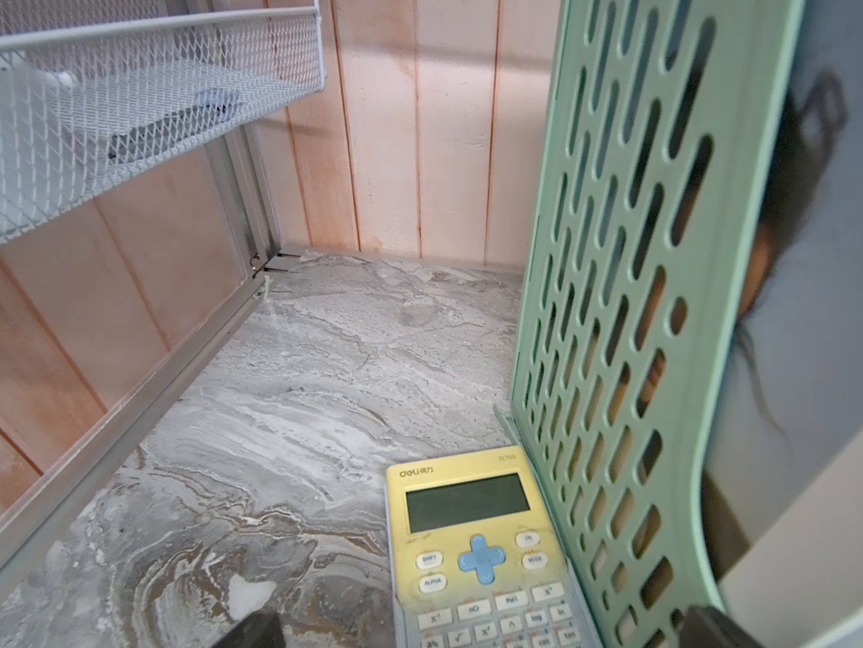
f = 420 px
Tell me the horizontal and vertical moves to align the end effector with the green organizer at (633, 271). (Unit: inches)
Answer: right by 1.8, then up by 2.3
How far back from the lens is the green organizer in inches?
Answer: 5.1
